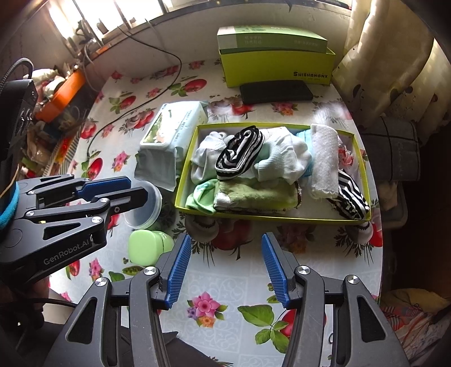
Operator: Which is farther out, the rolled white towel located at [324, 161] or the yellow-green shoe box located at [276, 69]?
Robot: It's the yellow-green shoe box.
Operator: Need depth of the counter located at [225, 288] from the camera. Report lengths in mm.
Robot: Close to 215 millimetres.
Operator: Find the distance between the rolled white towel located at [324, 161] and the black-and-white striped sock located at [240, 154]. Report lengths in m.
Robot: Around 0.113 metres.
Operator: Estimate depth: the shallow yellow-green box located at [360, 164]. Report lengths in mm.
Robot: Estimated at 212 millimetres.
